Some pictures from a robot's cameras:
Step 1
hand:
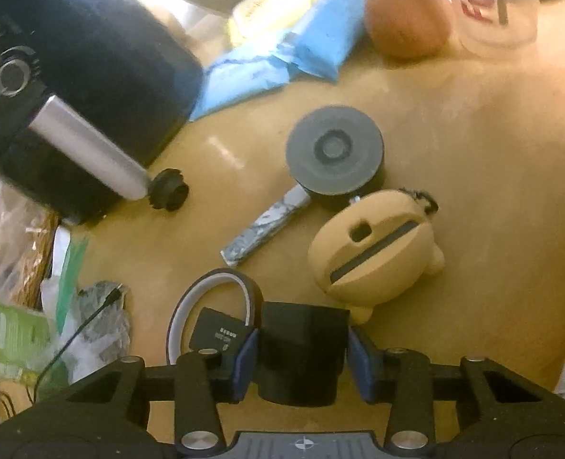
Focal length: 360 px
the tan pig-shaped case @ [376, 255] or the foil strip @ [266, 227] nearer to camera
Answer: The tan pig-shaped case
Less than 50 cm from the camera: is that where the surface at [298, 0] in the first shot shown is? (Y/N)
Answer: Y
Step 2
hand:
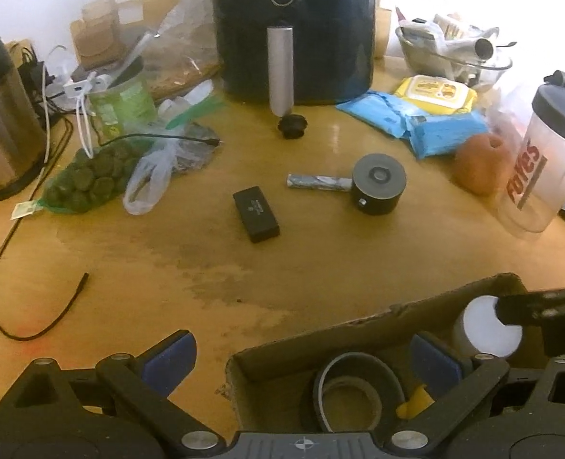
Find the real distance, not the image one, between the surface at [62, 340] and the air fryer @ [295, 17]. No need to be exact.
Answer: 48 cm
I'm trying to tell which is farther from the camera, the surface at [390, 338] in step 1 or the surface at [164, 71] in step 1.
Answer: The surface at [164, 71] in step 1
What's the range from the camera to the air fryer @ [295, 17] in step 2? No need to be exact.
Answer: 42 cm
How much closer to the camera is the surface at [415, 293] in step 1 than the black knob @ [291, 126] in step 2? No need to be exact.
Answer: 27 cm
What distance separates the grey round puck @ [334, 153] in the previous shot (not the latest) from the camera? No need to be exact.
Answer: 20 cm
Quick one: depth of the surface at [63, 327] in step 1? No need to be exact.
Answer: 28 cm
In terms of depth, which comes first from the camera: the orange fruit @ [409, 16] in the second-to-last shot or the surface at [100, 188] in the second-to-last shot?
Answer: The orange fruit @ [409, 16] in the second-to-last shot
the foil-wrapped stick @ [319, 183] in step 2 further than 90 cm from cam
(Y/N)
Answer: N
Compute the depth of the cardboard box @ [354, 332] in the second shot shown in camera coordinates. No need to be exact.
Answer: 24 cm
